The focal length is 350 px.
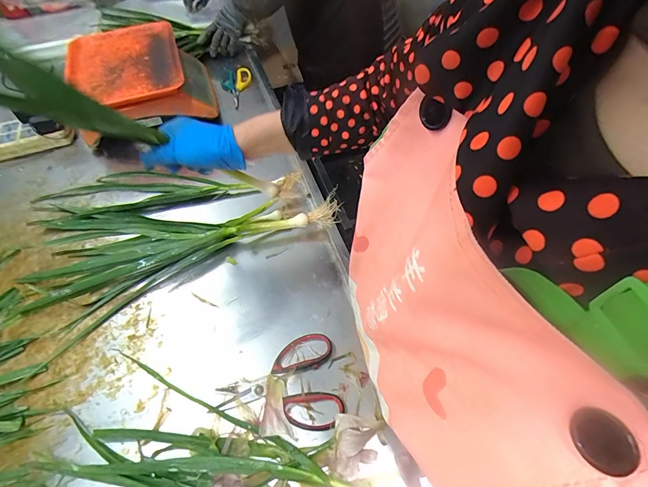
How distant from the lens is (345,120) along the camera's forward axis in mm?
437

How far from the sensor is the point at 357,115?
1.424 ft

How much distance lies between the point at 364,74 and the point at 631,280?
384 mm

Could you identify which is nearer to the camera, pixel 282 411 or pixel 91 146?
pixel 282 411

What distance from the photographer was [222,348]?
1.725 ft

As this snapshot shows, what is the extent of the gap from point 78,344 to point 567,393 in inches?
24.27

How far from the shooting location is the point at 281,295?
0.594 m

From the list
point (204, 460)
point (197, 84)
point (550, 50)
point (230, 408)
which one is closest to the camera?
point (550, 50)

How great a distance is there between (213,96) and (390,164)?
2.354 feet

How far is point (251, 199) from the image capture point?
72.0 centimetres

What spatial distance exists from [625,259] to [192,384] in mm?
511

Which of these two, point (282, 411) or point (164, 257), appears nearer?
point (282, 411)

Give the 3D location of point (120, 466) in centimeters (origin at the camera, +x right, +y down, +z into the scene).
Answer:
(-24.9, 27.2, 42.2)

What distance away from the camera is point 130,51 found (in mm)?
774

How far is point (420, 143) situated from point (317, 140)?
0.734 feet

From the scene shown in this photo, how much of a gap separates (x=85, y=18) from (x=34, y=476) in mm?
1167

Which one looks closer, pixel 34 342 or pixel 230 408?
pixel 230 408

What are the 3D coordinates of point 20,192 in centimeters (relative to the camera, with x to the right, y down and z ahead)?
(-60.6, -10.2, 69.1)

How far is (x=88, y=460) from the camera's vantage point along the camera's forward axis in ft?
1.460

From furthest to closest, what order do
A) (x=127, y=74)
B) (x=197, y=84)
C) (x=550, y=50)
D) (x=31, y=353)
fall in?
(x=197, y=84), (x=127, y=74), (x=31, y=353), (x=550, y=50)

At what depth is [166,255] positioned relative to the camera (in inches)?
22.50

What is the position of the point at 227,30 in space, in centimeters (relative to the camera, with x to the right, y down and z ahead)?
(-25.9, -57.2, 93.0)

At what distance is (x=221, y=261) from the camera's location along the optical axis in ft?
2.063
